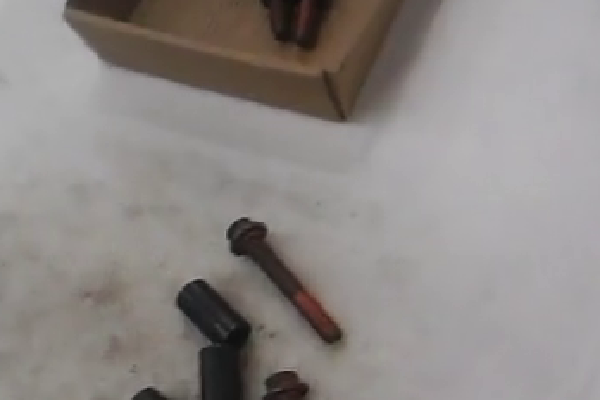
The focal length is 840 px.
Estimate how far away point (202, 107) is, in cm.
44.9
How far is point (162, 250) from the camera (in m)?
0.417
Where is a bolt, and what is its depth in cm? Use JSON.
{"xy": [247, 237], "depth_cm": 39.5}
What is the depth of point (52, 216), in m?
0.437
